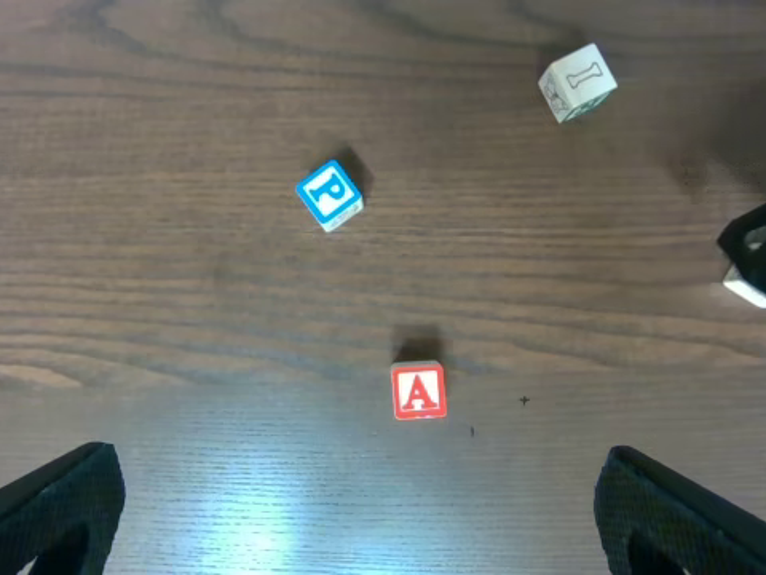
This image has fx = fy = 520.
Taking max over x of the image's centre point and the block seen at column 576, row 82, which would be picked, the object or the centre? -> the object
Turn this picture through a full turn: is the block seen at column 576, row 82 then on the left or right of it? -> right
